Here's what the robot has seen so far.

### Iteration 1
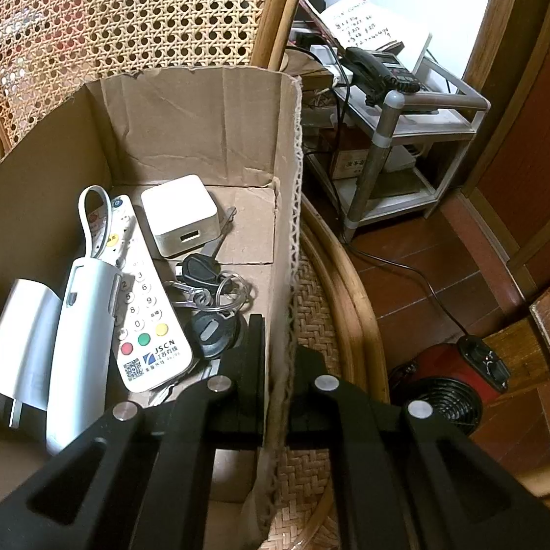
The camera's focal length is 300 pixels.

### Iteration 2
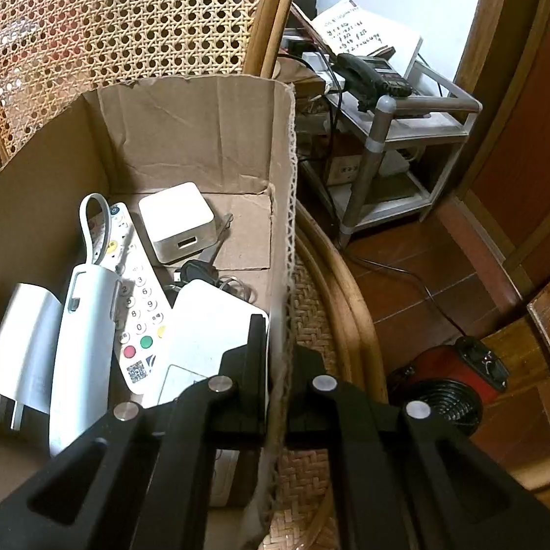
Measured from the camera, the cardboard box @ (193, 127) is 20.4 cm away.
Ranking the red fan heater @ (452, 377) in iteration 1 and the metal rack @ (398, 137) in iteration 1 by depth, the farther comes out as the metal rack.
